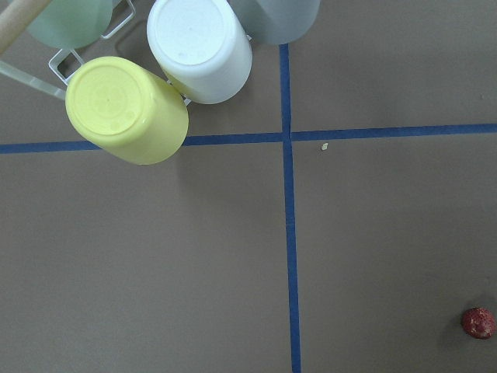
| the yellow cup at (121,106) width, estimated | 58 millimeters |
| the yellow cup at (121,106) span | 95 millimeters |
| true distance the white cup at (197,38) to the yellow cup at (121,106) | 64 millimeters |
